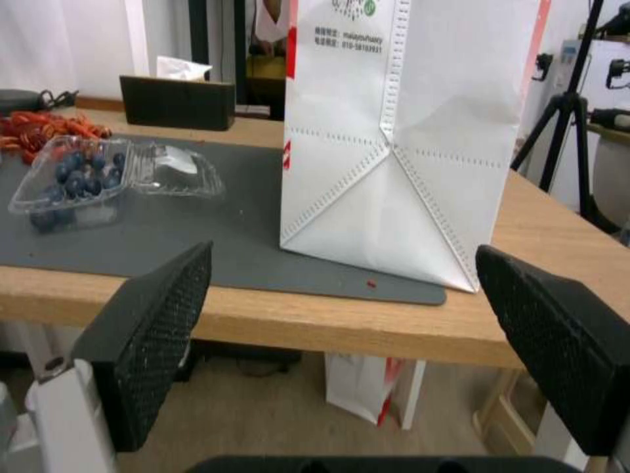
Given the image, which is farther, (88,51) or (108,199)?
(88,51)

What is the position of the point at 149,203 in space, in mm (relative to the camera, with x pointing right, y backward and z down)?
(-215, -412, -34)

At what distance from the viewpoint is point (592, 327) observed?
0.239ft

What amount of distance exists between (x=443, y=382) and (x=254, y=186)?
3.642ft

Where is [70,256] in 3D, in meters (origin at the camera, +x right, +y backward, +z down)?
(-0.238, -0.308, 0.013)

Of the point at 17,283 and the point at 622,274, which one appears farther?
the point at 622,274

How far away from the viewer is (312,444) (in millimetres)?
1039

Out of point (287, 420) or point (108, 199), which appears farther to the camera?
point (287, 420)

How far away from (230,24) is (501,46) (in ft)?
4.279

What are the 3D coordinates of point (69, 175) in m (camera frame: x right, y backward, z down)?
(-0.307, -0.394, -0.059)

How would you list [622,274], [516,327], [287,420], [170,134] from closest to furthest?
[516,327] → [622,274] → [170,134] → [287,420]

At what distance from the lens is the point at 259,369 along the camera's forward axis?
124.6 cm

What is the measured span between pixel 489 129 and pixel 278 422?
3.362 feet

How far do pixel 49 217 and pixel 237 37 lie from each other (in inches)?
48.19

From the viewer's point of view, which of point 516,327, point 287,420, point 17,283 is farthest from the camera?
point 287,420

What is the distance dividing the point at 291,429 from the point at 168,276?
1.096 meters

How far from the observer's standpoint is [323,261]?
0.342m

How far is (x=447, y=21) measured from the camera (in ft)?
0.817

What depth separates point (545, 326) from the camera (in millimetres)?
83

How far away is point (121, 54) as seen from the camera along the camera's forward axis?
803 millimetres

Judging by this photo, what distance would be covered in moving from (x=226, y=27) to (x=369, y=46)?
46.96 inches

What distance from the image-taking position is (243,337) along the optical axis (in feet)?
0.903

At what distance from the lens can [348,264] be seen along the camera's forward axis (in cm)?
34.0
